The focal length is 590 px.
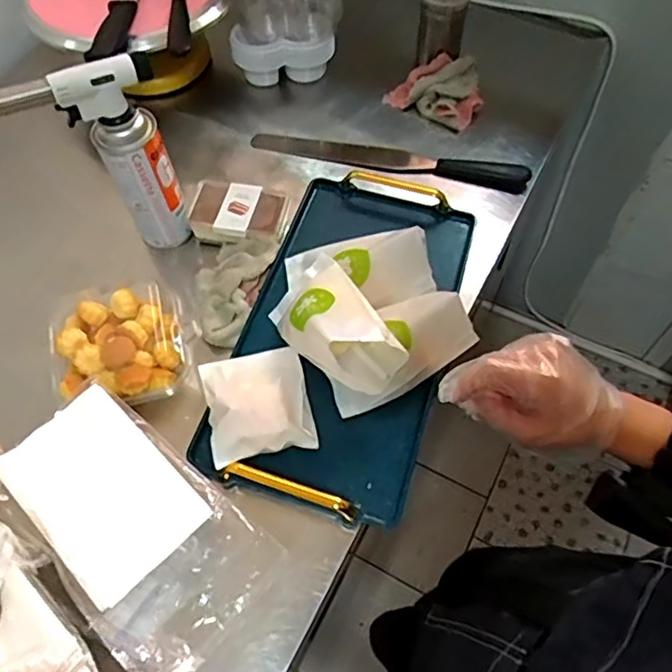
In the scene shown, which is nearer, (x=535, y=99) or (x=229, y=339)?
(x=229, y=339)

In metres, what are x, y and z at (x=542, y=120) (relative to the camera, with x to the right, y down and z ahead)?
(0.419, -0.436, 1.197)

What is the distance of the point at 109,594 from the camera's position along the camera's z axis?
1.548 feet

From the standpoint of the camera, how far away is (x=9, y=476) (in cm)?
51.9

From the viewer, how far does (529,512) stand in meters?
1.293

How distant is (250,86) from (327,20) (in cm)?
14.3

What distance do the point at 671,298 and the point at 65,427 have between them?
3.992 feet

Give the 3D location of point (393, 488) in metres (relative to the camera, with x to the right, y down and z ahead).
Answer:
(0.056, 0.148, 0.574)

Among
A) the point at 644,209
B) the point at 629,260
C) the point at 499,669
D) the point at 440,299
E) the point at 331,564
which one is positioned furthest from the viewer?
the point at 629,260

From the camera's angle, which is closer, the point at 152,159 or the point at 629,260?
the point at 152,159

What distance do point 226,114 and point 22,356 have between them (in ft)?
1.577

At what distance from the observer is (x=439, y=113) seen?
2.671ft

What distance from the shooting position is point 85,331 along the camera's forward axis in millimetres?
625

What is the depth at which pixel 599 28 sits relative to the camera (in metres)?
0.890

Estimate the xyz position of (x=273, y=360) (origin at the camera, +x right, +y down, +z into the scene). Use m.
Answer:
(-0.065, 0.025, 0.615)

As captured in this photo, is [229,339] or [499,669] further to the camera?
[229,339]

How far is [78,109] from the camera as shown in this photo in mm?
565

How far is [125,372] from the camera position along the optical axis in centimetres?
58.9

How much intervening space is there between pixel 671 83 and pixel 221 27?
738mm

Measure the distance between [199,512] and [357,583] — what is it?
84.4 cm

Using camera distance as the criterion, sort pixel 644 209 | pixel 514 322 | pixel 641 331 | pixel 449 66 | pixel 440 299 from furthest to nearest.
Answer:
pixel 514 322
pixel 641 331
pixel 644 209
pixel 449 66
pixel 440 299

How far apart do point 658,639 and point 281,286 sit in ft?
1.690

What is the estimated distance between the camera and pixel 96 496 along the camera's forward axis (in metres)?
0.514
